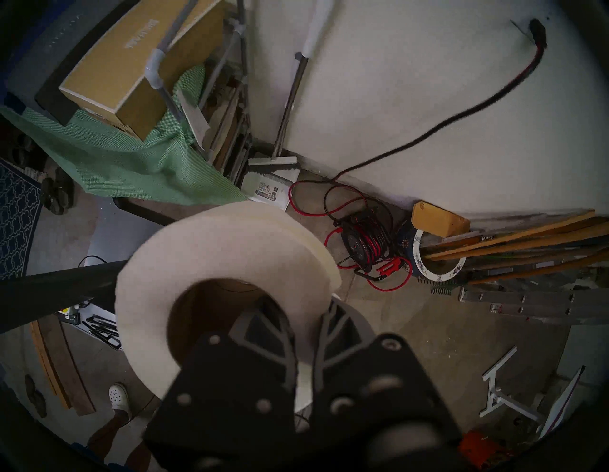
For this image, determine the depth of the point at <386, 85>. [inches] Reply in plain English.
Answer:
It's about 20.6 inches away.
how far away is the point at <76, 279> from the camera in this shot
[inches] Reply in plain English.
Answer:
About 25.2 inches.
whats closer to the camera the point at <509, 218> or the point at <510, 307>
Reply in plain English.
Answer:
The point at <509, 218> sits closer.
What depth would a depth sensor at the camera report for the point at <451, 263>, in inches? Reply in plain English.
Answer:
Maybe 47.6 inches.
From where the camera is, is the point at <502, 317> the more distant one compared to the point at <360, 198>? Return a boolean.
Answer:
true
